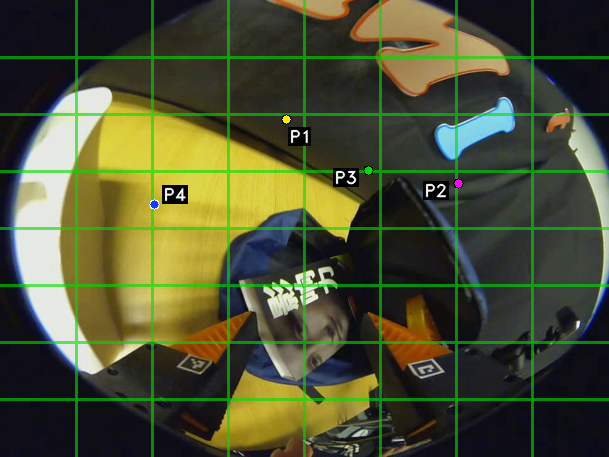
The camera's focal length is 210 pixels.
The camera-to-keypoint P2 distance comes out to 51.5 cm.
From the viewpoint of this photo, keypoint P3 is 49.9 cm away.
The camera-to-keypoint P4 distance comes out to 25.3 cm.
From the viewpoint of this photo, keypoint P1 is 33.7 cm away.
